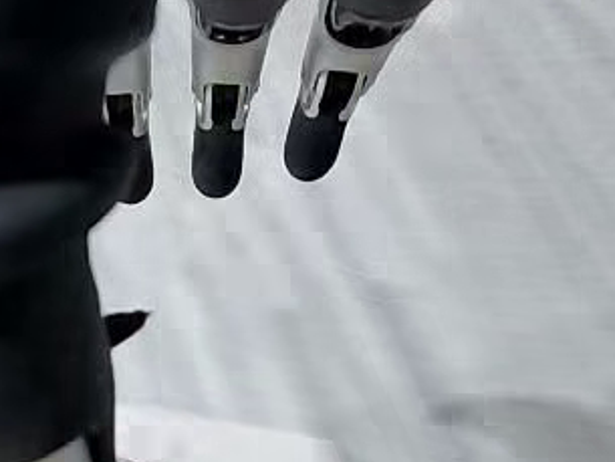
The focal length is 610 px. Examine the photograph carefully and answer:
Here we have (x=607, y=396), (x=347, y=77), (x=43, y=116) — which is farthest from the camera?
(x=607, y=396)

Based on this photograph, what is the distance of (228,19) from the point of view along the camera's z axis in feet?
0.382

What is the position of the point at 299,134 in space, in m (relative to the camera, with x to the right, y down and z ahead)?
(-0.003, -0.025, 0.166)

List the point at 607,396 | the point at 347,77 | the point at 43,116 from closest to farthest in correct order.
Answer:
the point at 43,116
the point at 347,77
the point at 607,396

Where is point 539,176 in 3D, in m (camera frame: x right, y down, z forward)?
(0.196, -0.045, 0.596)

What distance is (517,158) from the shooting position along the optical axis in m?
0.607

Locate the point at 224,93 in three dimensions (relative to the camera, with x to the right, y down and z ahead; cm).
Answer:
(-2.0, -3.2, 14.5)

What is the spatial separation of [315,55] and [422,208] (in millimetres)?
505

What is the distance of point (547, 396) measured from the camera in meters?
0.551

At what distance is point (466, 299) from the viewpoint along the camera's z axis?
0.595 metres

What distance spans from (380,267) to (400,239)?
33mm

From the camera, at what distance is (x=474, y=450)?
22.03 inches

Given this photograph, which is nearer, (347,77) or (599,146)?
(347,77)

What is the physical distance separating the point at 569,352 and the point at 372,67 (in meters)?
0.479

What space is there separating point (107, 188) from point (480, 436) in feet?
1.832

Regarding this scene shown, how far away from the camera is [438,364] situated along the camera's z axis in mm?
590

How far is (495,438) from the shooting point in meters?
0.557

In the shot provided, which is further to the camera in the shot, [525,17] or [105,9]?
[525,17]

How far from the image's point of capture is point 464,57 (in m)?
0.650

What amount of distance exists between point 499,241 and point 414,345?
4.70 inches

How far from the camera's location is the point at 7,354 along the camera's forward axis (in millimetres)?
58
